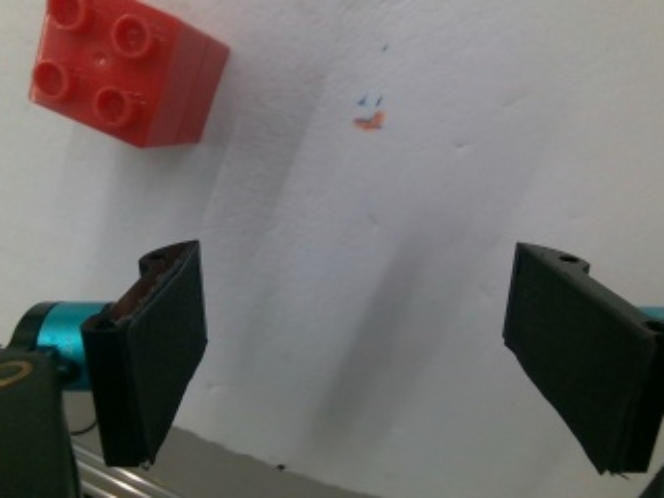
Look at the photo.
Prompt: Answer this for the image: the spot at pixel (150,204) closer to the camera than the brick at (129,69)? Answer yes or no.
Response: no

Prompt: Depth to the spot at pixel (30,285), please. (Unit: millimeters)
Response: 160 millimeters

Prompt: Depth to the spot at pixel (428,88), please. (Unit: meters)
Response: 0.134 meters

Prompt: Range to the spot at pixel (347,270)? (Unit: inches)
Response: 5.9 inches

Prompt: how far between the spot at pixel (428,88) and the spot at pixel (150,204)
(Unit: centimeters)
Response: 9.6 centimeters

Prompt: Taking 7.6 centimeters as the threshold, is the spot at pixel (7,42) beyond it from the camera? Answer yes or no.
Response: yes

